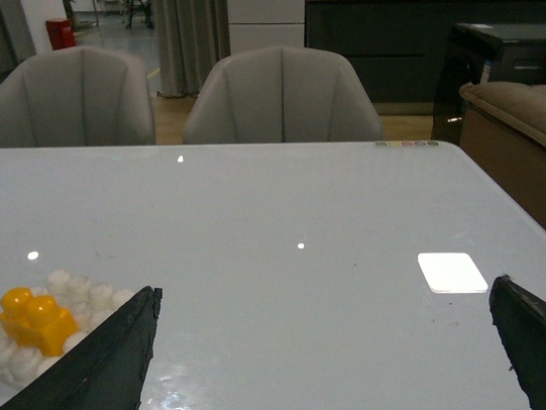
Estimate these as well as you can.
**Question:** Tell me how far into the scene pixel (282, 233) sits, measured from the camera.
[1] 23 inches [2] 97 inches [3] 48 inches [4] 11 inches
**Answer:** 1

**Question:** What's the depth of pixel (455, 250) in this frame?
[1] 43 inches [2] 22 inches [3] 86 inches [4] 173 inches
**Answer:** 2

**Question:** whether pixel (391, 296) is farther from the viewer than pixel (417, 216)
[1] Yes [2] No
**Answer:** 2

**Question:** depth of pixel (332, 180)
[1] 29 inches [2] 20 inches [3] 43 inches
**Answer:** 1

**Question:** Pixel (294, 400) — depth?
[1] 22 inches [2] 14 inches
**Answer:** 2

